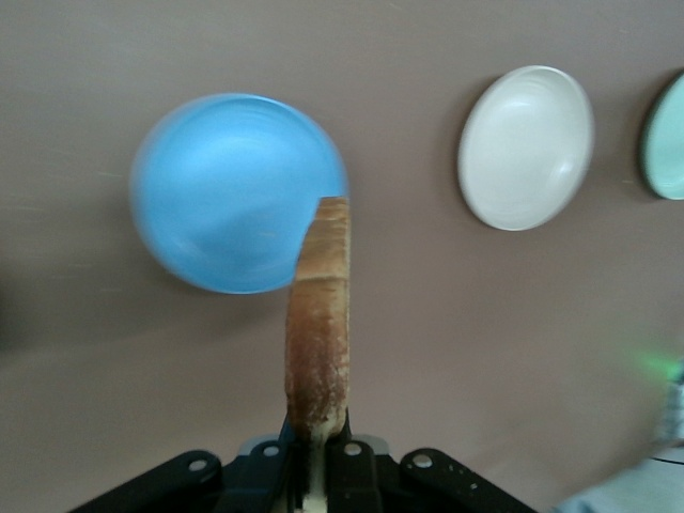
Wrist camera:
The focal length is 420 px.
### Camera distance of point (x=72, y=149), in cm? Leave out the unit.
37.0

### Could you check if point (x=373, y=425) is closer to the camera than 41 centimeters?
no

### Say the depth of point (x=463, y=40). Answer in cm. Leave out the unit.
46.6

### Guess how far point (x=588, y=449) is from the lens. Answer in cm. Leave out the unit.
82.3

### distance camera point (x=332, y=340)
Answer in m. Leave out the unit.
0.130

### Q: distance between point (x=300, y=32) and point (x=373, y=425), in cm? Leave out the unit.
51.0

